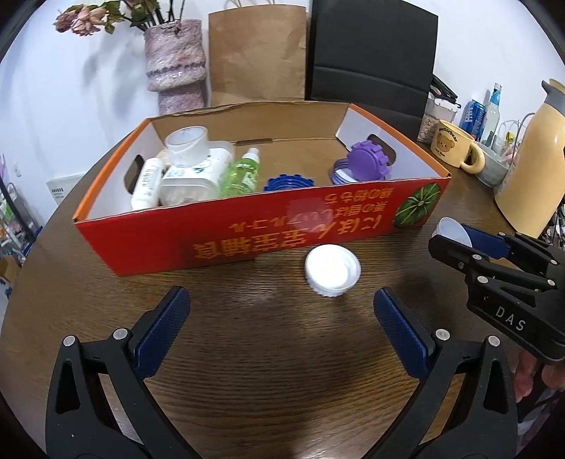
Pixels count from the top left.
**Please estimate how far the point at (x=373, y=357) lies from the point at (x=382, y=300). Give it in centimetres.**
5.9 cm

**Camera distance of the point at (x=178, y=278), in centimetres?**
15.8 cm

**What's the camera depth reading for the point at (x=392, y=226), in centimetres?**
19.1 cm

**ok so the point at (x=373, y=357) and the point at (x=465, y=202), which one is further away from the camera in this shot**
The point at (x=465, y=202)

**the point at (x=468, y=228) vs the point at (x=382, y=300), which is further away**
The point at (x=468, y=228)

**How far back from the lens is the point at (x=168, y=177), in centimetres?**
18.4 cm

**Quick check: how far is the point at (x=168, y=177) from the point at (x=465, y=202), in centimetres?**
40.7 cm

